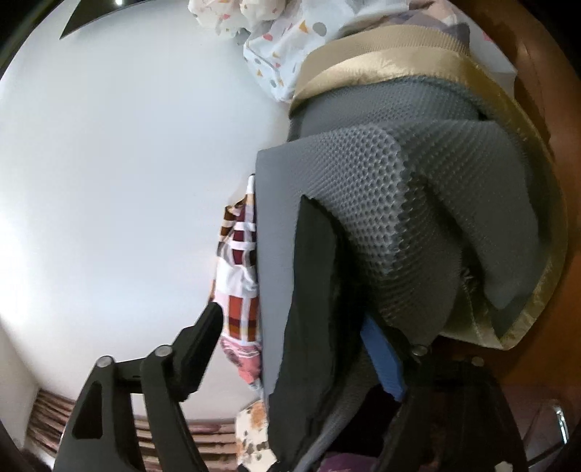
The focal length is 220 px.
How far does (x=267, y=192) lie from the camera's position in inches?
17.14

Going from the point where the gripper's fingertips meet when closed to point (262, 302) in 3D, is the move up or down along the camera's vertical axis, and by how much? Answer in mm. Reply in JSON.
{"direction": "down", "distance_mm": 123}

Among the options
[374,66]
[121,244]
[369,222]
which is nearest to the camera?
[369,222]

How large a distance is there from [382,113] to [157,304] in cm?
95.6

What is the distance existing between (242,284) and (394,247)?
606mm

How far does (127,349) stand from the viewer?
81.8 cm

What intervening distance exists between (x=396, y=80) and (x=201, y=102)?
642mm

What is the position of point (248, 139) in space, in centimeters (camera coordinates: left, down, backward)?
(13.8, -35.2, -65.7)

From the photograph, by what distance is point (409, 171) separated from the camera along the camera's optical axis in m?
0.09

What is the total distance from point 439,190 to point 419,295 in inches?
2.39

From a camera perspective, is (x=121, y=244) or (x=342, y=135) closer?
(x=342, y=135)

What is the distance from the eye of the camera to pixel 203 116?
587 millimetres

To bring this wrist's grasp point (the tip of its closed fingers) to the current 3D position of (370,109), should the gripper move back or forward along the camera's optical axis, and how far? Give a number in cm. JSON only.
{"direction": "forward", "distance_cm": 5.7}

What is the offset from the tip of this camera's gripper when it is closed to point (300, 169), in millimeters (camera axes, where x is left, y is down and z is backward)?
(-8, -121, -101)

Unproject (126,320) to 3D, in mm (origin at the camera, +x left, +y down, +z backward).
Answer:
(741, 326, -767)

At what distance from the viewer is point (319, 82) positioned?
237 mm

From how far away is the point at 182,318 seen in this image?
83.6cm

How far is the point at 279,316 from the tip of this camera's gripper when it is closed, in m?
0.30

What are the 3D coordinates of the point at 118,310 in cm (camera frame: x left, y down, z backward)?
(76.3, 27.6, -74.0)

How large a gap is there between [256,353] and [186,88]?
0.95 m

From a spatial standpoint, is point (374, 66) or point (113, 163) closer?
point (374, 66)

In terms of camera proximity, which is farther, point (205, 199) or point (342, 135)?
point (205, 199)

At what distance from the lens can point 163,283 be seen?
0.76 meters

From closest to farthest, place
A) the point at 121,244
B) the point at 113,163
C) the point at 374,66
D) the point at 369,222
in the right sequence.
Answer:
the point at 369,222
the point at 374,66
the point at 113,163
the point at 121,244

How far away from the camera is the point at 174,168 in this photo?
2.067 ft

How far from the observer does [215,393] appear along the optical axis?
42.12 inches

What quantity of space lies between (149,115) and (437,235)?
0.81 metres
